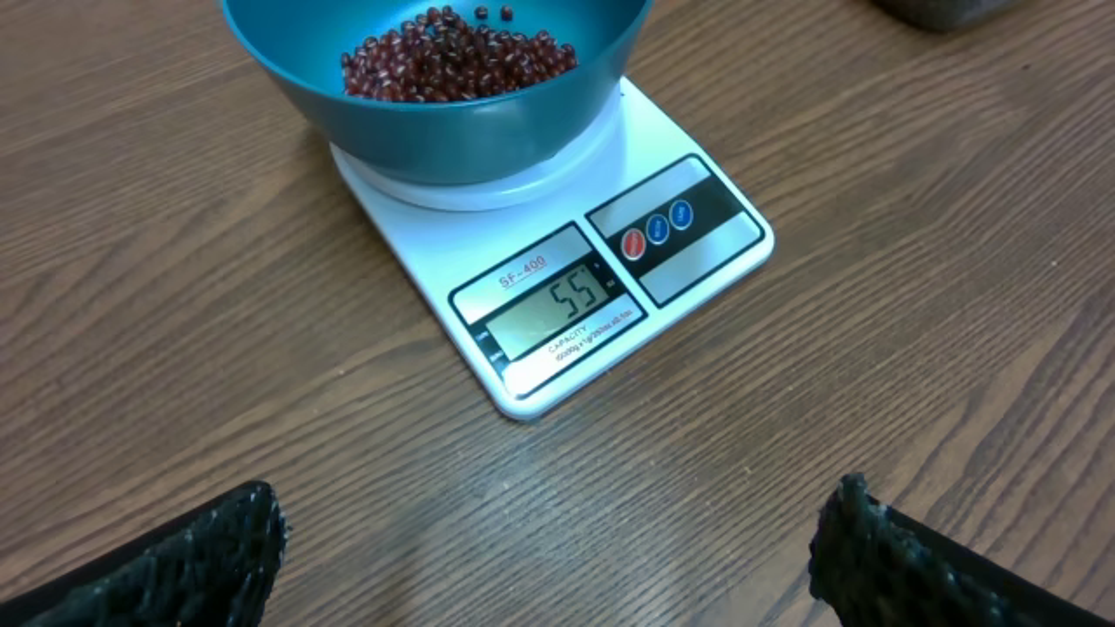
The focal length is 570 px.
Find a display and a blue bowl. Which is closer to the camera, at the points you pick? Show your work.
Display: at (570, 296), depth ≈ 24.3 cm
Blue bowl: at (455, 141), depth ≈ 19.5 cm
Depths: 19.5 < 24.3
Closer to the camera: blue bowl
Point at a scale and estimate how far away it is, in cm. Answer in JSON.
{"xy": [563, 258], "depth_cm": 24.9}
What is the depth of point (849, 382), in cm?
24.7
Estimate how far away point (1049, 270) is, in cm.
27.5
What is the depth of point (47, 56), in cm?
33.4
